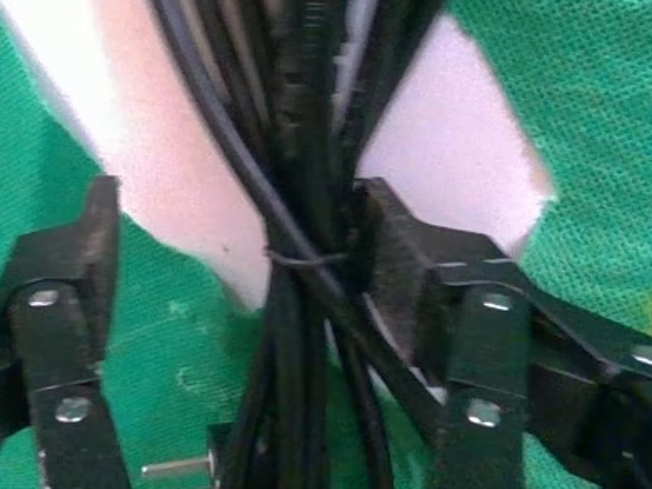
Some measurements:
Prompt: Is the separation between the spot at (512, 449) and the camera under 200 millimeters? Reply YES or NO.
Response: YES.

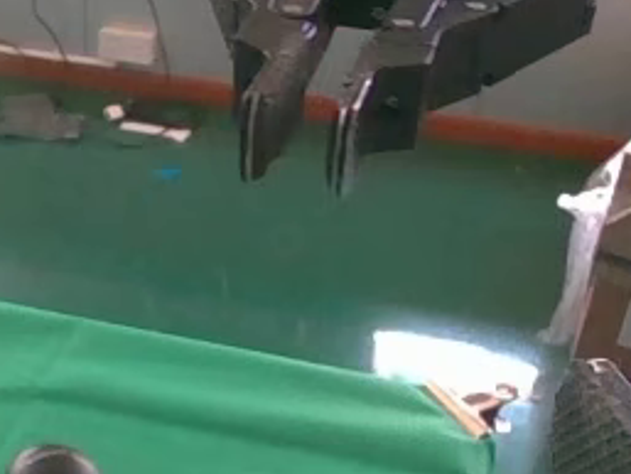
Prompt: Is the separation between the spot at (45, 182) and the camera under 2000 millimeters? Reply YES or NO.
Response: NO.

